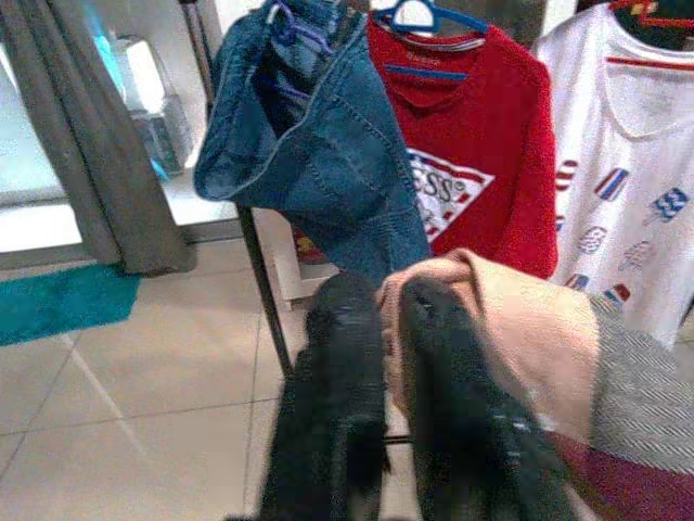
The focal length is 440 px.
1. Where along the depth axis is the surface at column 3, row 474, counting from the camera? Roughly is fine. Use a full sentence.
The distance between the camera and the surface at column 3, row 474 comes out to 1070mm.
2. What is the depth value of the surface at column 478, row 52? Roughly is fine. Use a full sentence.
The camera sees the surface at column 478, row 52 at a depth of 500mm.
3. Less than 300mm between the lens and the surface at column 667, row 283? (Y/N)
N
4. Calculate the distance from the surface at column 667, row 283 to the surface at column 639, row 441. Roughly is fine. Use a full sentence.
The distance separating the surface at column 667, row 283 and the surface at column 639, row 441 is roughly 742mm.
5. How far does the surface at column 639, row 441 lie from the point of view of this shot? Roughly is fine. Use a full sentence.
The range from the camera to the surface at column 639, row 441 is 98mm.
